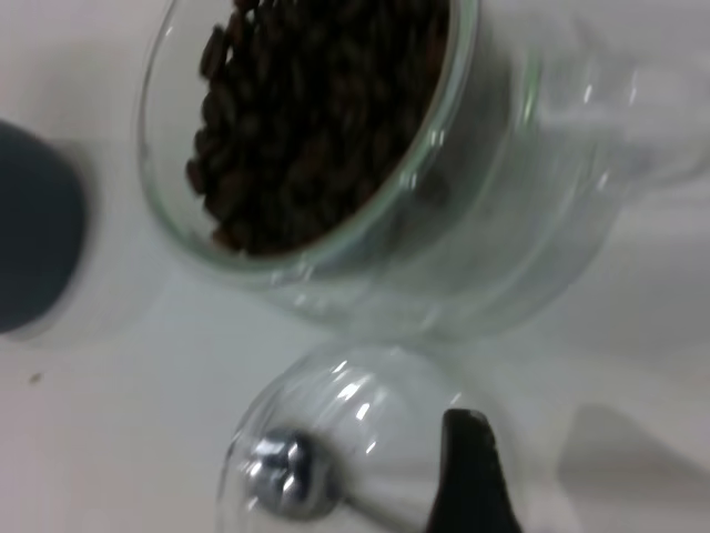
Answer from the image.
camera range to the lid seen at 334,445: 210 mm
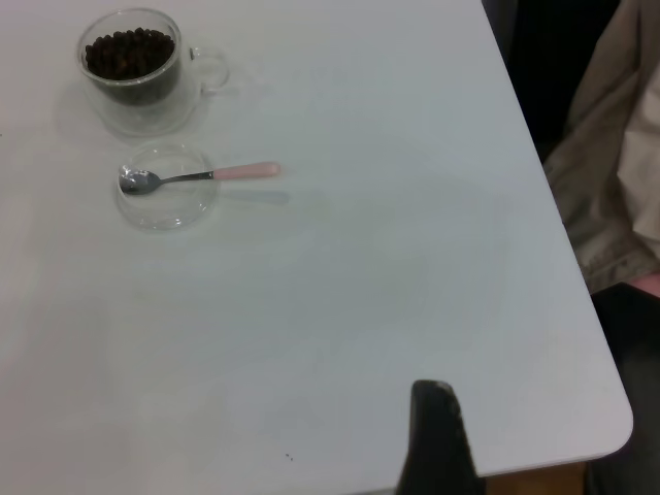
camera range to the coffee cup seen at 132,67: 540 mm
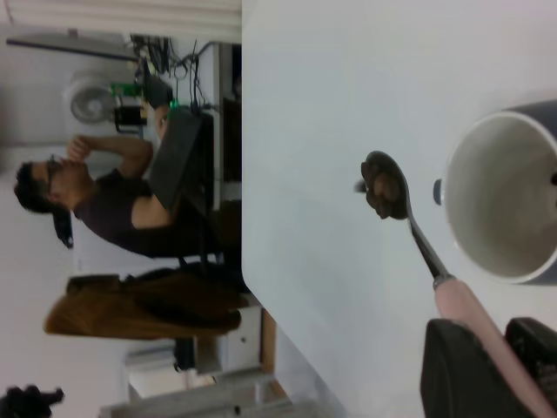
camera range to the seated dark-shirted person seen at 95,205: 1873 mm
